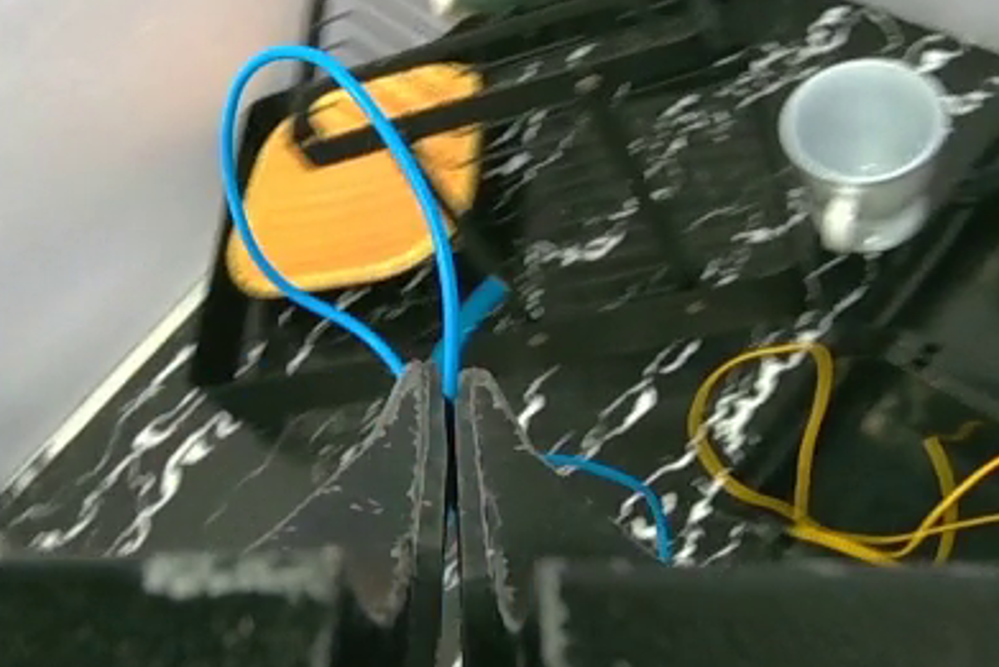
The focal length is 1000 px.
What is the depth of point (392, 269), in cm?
67.3
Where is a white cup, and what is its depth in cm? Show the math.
Location: (864, 129)
Edge pixels: (841, 65), (910, 235)
Span in the image = sqrt((910 - 841)^2 + (235 - 65)^2) = 183 px
True span: about 11.1 cm
Depth = focal length * true span / span in the image = 1000 * 11.1 / 183 = 60.7 cm
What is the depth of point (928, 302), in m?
0.576
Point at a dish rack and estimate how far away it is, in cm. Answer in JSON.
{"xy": [591, 85], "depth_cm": 43.6}
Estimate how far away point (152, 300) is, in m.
0.862
